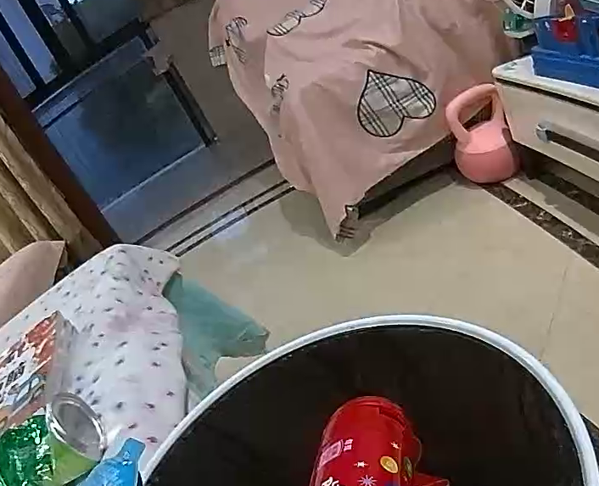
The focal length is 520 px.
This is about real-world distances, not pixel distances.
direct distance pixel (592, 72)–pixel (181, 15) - 298.2 centimeters
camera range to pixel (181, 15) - 322.6 centimeters
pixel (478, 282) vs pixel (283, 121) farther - Pixel (283, 121)
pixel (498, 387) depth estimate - 18.6 centimeters
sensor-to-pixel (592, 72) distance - 84.3 centimeters
